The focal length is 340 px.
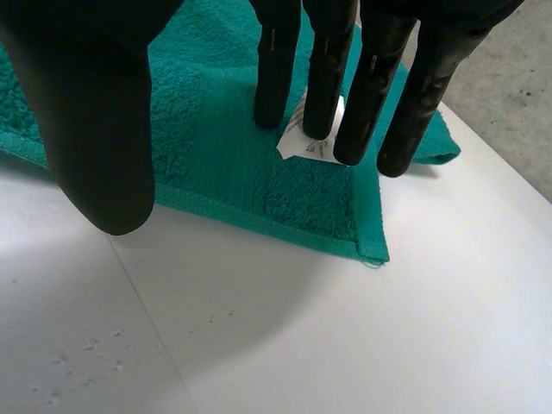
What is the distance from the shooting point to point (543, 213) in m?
0.421

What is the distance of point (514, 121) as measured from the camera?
18.66 inches

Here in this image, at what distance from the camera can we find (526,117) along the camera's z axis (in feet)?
1.524

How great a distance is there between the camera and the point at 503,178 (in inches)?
16.95

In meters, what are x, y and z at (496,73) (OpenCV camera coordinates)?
(0.316, -0.185, 0.477)

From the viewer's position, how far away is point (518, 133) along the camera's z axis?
473 millimetres

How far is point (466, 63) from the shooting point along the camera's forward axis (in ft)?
1.632

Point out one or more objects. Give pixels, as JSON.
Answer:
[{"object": "small white label", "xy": [302, 142]}]

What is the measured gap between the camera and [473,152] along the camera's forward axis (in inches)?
17.19

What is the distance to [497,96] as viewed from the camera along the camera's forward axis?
18.94 inches
